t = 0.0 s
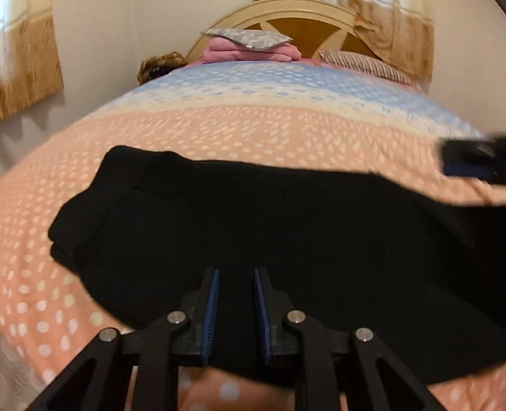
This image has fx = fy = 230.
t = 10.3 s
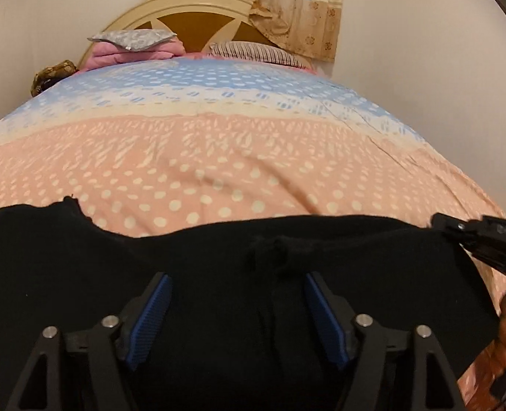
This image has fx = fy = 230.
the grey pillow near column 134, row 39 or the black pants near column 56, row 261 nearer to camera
The black pants
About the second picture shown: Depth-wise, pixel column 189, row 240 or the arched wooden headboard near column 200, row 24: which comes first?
Pixel column 189, row 240
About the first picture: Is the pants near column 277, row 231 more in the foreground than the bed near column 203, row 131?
Yep
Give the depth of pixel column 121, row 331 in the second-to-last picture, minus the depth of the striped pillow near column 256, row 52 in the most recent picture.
-1.131 metres
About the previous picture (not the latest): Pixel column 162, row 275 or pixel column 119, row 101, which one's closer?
Pixel column 162, row 275
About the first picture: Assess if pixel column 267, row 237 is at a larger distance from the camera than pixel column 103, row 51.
Nope
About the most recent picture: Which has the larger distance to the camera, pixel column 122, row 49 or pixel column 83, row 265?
Pixel column 122, row 49
